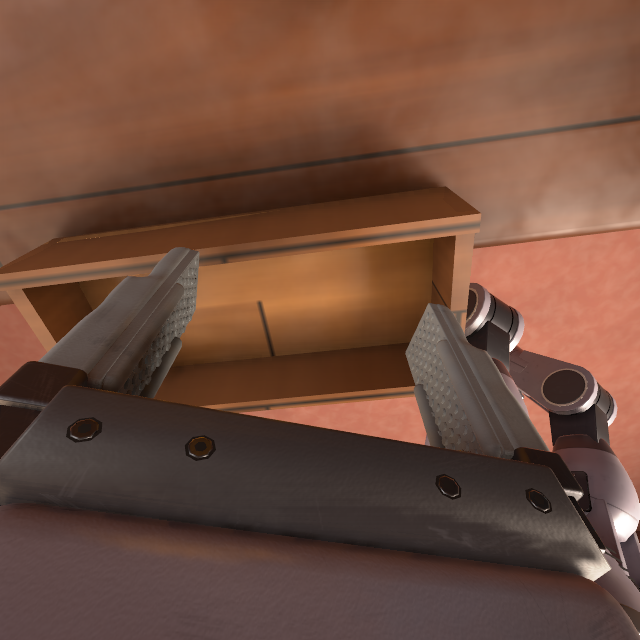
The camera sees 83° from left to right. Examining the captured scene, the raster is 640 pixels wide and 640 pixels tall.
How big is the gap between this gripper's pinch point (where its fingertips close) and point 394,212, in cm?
5.8

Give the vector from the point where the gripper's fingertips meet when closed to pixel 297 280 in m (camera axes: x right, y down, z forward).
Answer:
(-0.009, -0.017, 0.055)

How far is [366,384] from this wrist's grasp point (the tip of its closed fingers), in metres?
0.073

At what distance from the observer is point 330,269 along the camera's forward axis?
20.5 centimetres

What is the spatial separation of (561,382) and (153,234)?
32.24 inches

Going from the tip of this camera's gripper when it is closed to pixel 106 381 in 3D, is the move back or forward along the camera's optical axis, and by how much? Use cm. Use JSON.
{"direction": "back", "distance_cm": 7.5}

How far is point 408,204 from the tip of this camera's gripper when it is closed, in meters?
0.069

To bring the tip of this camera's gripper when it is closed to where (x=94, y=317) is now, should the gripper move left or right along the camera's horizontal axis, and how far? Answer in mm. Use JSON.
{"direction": "left", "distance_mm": 54}

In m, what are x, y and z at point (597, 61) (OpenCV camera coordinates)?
(0.124, -0.115, 0.161)

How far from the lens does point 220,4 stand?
15.1cm

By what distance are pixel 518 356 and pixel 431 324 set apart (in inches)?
32.98

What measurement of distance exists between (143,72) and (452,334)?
17.7cm

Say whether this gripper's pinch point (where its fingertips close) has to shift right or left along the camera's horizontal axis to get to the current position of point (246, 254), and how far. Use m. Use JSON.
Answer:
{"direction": "left", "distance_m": 0.028}

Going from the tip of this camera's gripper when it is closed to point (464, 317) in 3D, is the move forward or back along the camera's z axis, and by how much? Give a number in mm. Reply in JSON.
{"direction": "forward", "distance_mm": 27}

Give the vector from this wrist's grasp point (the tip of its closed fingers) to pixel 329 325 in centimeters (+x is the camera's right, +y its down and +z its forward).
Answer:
(1.0, 0.9, 7.2)

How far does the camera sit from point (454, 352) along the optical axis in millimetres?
123

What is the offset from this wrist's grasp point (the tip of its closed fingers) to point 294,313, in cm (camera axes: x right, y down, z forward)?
(-1.2, 0.2, 6.7)

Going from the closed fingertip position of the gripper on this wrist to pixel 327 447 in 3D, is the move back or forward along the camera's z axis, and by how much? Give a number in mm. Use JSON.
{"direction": "back", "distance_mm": 89}

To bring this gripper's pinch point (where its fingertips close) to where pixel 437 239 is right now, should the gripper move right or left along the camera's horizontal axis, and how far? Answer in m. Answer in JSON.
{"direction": "right", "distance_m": 0.065}

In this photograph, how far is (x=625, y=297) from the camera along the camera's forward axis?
3.642 ft
